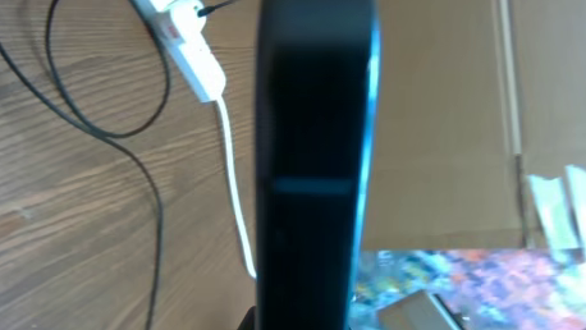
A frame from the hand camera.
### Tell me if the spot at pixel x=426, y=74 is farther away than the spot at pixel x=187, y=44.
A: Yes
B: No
A

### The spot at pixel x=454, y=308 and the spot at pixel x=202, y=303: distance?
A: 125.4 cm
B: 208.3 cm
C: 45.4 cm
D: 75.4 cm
D

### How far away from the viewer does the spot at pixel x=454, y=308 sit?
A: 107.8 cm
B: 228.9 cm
A

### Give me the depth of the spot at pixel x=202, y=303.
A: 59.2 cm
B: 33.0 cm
A

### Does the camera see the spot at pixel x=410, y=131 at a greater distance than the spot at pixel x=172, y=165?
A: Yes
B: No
A

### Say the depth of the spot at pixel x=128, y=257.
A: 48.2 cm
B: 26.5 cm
A

